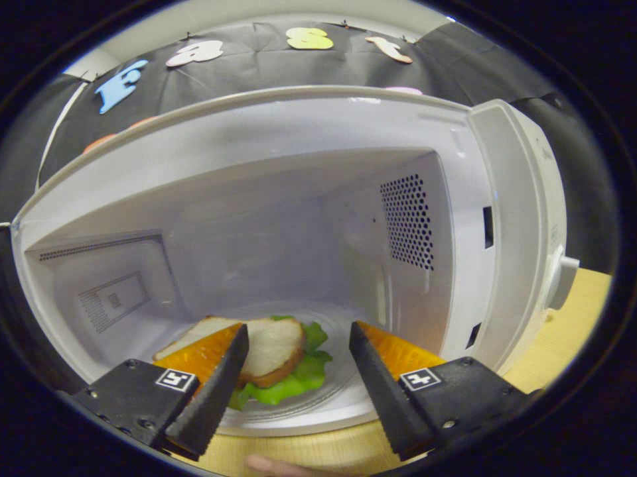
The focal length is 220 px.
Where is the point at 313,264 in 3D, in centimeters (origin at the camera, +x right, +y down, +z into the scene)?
(-0.8, 4.7, 34.5)

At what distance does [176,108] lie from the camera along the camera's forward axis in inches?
14.55

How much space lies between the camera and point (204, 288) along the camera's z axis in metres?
0.312

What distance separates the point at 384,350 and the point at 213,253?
295 mm

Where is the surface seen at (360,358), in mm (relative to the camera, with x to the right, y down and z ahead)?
(28, 82, 109)

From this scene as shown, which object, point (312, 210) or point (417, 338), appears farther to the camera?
point (312, 210)

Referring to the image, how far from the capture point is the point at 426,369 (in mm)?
67

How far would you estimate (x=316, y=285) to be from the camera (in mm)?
351

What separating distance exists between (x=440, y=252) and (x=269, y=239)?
10.33 inches

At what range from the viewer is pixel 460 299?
101mm

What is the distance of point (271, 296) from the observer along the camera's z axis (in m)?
0.341

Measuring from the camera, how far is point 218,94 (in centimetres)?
40.4

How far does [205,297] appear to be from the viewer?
0.314 m

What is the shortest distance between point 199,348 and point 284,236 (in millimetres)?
250

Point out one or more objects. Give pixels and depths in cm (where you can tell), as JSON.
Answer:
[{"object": "sandwich", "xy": [271, 354]}, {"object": "glass turntable", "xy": [330, 391]}, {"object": "microwave oven", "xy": [290, 218], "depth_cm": 32.6}]

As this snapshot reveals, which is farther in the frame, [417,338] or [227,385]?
[417,338]

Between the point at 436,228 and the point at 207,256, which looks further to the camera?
the point at 207,256

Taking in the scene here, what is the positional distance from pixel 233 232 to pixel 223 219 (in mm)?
28
